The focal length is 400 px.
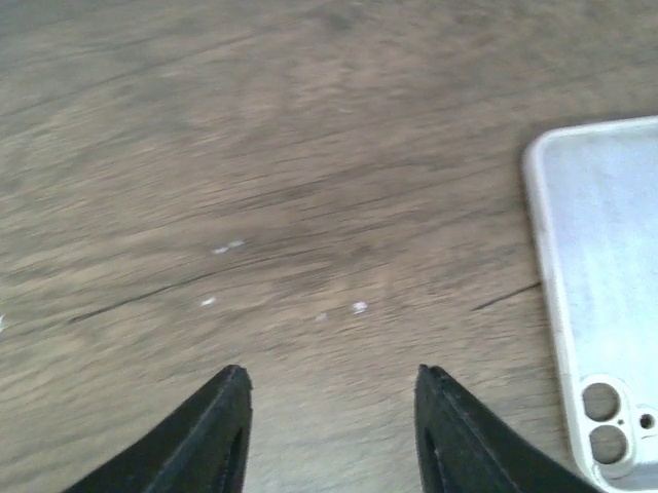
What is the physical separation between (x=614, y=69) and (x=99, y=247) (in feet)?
0.85

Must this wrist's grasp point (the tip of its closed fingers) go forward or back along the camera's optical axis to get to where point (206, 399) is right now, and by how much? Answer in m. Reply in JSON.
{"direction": "back", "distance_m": 0.021}

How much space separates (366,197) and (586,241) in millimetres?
97

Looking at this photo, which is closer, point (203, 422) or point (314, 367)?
point (203, 422)

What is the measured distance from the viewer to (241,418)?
0.297 ft

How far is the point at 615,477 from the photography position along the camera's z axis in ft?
0.54

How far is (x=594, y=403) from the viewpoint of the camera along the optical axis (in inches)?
6.77

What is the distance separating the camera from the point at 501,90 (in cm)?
18.9

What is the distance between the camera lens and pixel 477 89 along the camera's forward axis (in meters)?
0.19

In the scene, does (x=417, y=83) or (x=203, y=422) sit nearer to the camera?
(x=203, y=422)

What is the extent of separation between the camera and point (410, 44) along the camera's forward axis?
0.637ft

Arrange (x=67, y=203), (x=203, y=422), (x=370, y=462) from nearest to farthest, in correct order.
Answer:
(x=203, y=422), (x=370, y=462), (x=67, y=203)

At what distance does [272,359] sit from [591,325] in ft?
0.46

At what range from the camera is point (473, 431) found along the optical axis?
0.06 m

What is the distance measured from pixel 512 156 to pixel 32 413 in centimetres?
25.6

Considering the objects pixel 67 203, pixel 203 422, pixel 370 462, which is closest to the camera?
pixel 203 422

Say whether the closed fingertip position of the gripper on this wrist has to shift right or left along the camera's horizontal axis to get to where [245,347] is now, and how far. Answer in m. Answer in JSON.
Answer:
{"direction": "left", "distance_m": 0.039}

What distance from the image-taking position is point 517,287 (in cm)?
17.9

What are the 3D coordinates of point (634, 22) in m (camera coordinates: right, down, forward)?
(0.145, -0.106, 0.188)

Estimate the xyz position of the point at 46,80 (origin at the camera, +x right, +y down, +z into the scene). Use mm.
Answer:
(-145, -86, 205)

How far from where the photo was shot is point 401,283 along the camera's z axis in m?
0.18

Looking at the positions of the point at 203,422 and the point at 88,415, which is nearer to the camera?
the point at 203,422

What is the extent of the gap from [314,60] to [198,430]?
18.0 centimetres

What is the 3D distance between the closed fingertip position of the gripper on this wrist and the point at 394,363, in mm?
91

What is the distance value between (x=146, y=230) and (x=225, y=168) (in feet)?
0.16

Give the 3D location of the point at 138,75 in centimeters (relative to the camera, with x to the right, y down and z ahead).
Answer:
(-9.6, -8.7, 20.2)

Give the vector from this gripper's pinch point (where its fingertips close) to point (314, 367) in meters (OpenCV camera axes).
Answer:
(-0.007, 0.020, 0.087)
